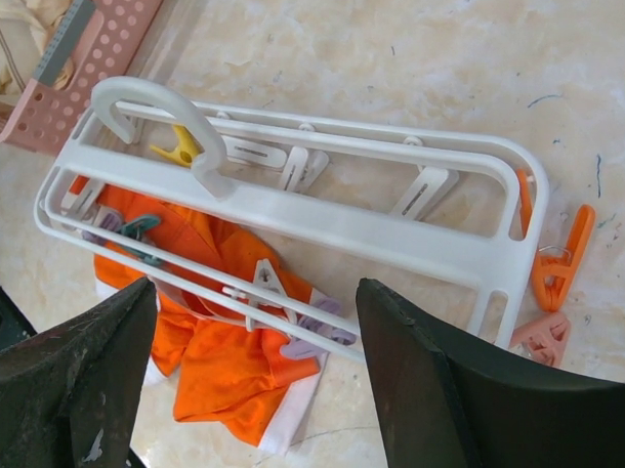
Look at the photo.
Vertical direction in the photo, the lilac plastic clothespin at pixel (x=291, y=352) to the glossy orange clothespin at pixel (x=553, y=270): up.
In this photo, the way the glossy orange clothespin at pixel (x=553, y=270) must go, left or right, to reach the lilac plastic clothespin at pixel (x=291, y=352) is left.
